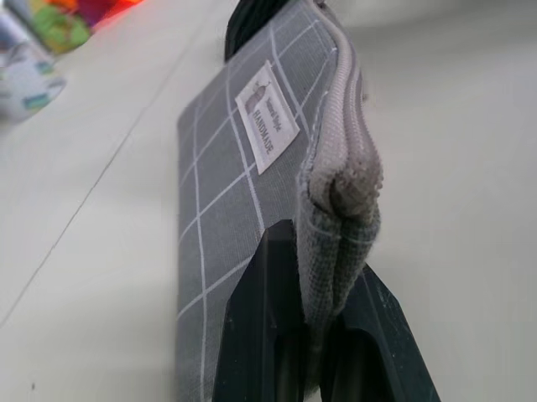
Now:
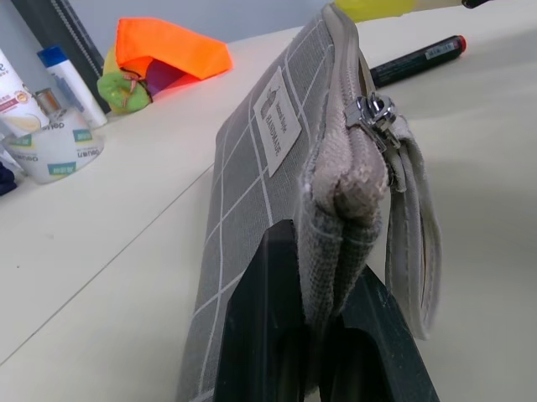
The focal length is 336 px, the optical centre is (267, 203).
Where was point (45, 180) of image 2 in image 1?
[22, 116]
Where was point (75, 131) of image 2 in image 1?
[36, 64]
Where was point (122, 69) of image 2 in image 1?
[50, 3]
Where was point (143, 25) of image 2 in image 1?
out of view
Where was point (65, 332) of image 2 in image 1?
[117, 173]
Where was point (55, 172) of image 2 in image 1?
[30, 106]
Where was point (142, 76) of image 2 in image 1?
[73, 8]
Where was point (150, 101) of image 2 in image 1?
[91, 33]
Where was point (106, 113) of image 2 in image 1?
[49, 53]
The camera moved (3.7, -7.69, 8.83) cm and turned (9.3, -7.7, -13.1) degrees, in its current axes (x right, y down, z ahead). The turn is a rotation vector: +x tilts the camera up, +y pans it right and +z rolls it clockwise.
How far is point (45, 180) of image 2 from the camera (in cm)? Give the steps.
In image 1: (22, 116)
Lens distortion: small
With the camera's turn undone = (22, 116) rotated by (-9.3, 7.7, 13.1) degrees = (109, 134)
Parallax in x = 109 − 45 = 64 px
Pixels from centre = 109 − 267 = -158 px
Depth = (focal length × move right − pixels from centre × move ahead) / parallax = (336 × 3.7 − (-158) × 8.83) / 64 = (1243.2 − (-1395.14)) / 64 = 2638.34 / 64 = 41.2 cm
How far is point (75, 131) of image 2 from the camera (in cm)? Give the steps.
In image 1: (36, 64)
Lens distortion: small
With the camera's turn undone = (36, 64) rotated by (-9.3, 7.7, 13.1) degrees = (134, 94)
Parallax in x = 134 − 75 = 59 px
Pixels from centre = 134 − 267 = -133 px
Depth = (focal length × move right − pixels from centre × move ahead) / parallax = (336 × 3.7 − (-133) × 8.83) / 59 = (1243.2 − (-1174.39)) / 59 = 2417.59 / 59 = 41.0 cm
